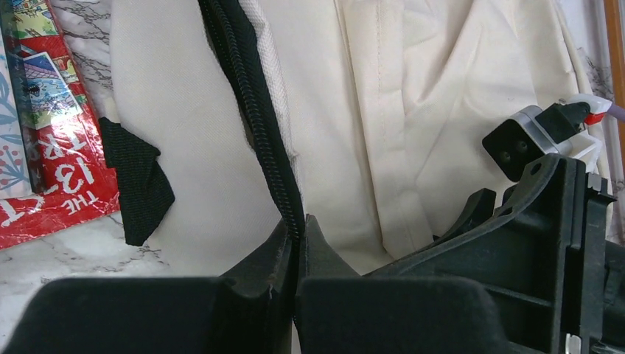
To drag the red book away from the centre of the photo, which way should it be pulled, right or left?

left

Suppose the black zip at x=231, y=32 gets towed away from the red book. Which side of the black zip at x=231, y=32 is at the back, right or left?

left

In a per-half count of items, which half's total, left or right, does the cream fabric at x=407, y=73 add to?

right

